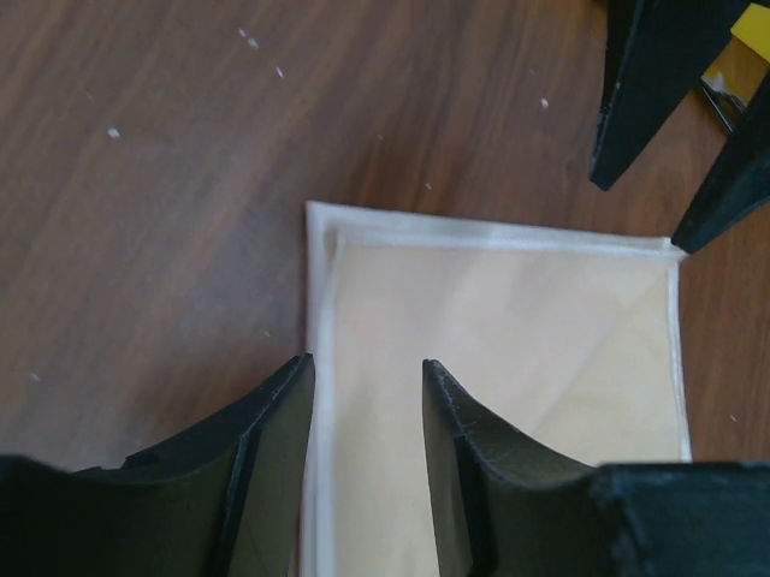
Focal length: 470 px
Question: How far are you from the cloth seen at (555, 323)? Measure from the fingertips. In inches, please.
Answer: I estimate 6.5in.

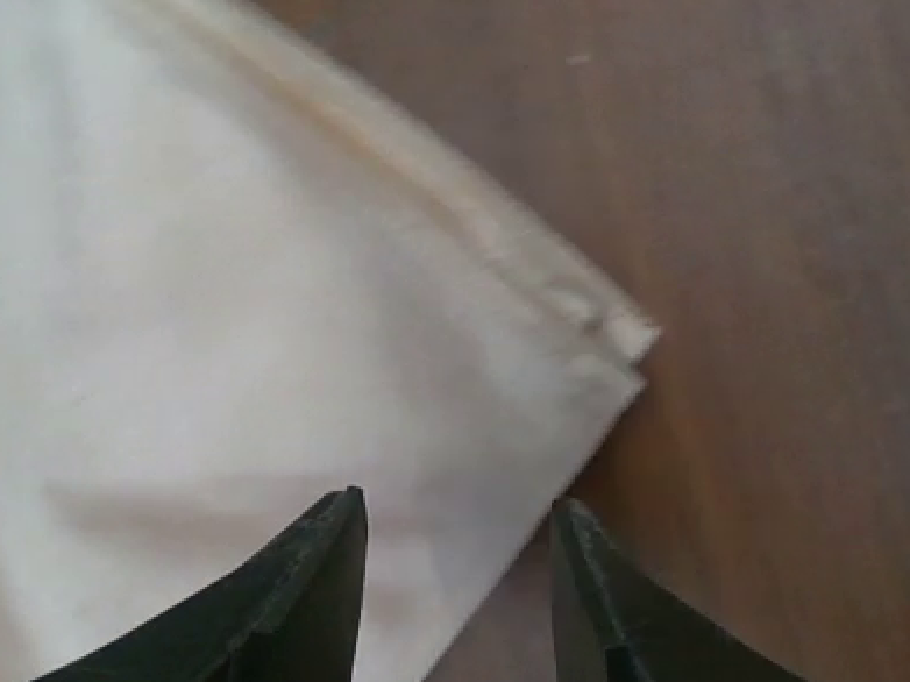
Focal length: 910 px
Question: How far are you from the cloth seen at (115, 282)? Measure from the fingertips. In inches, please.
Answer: I estimate 3.8in.

